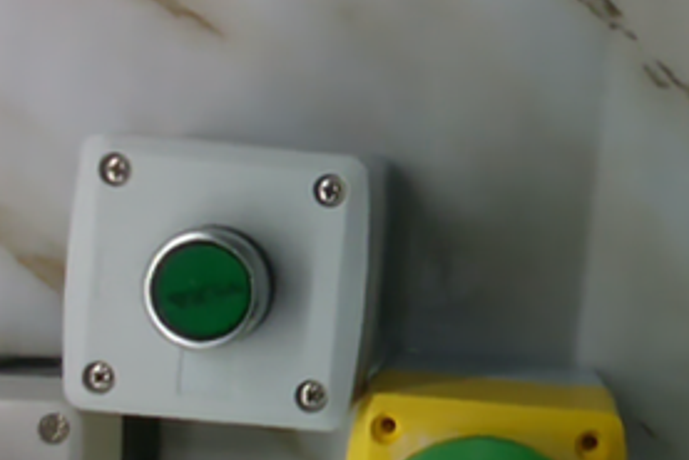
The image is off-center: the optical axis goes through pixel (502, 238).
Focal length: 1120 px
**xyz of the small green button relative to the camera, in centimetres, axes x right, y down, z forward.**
-7.2, 1.2, 26.6

